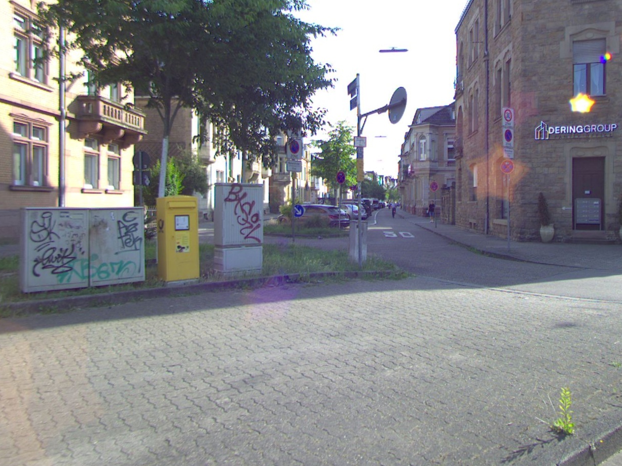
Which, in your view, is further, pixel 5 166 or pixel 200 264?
pixel 5 166

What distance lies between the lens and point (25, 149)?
18724 mm

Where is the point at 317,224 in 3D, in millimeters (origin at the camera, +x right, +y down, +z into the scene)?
(318, -410, 24824)

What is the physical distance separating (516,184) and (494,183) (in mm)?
3419

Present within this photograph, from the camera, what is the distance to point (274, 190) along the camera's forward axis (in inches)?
2759

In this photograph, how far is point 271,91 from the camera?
12.4 meters

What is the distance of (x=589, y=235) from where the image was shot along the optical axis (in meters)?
17.5

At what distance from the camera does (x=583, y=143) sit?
56.9 feet

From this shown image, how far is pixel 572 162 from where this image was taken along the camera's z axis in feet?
57.6

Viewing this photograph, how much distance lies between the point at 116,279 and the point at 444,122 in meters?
48.6

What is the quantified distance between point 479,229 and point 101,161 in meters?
18.3

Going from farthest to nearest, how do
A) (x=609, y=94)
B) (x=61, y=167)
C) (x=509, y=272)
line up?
(x=61, y=167) > (x=609, y=94) > (x=509, y=272)

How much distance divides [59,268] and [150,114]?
31.2 metres

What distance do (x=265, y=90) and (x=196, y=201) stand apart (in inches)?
225

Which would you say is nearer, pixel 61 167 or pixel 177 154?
pixel 61 167

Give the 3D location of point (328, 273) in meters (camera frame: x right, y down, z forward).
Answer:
(0.31, 0.67, 8.66)

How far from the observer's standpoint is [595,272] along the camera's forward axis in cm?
1095

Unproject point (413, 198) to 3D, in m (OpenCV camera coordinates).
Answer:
(14.46, -4.70, 69.73)

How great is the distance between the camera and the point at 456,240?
20952 mm

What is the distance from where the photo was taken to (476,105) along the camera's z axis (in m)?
25.6

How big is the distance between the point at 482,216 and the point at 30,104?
770 inches

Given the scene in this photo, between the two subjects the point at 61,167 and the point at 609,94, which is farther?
the point at 61,167

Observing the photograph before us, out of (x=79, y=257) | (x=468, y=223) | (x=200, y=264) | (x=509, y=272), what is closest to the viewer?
(x=79, y=257)
